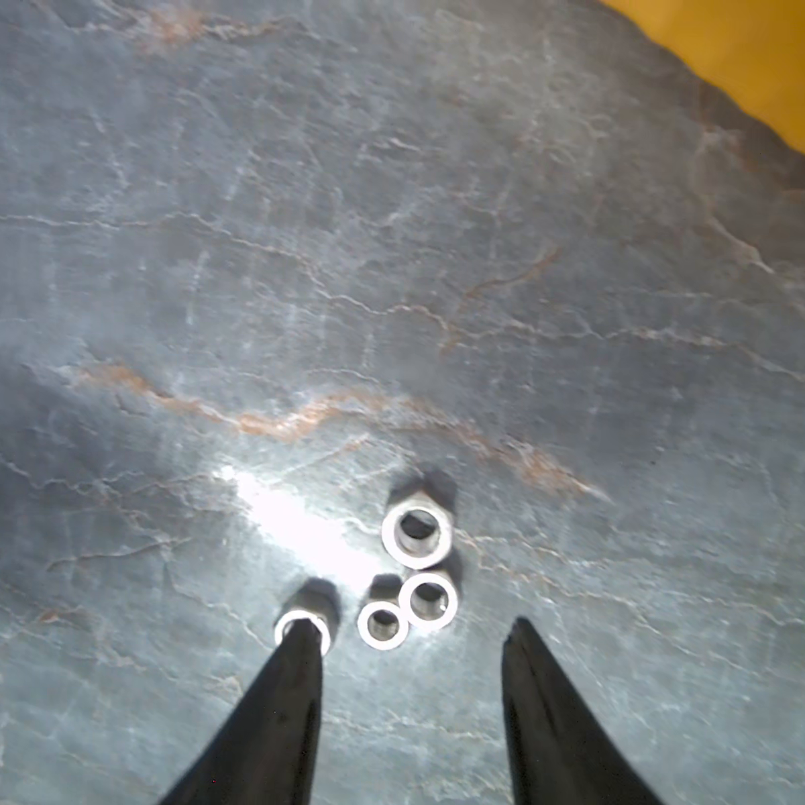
how far in front of the tool tip is the nut located at column 419, row 521, along the approach
a. 5.1 centimetres
b. 14.3 centimetres
c. 3.0 centimetres
d. 8.5 centimetres
-> a.
Looking at the image, how far left or right of the fingertips is the nut located at column 419, row 521?
-> right 0.3 centimetres
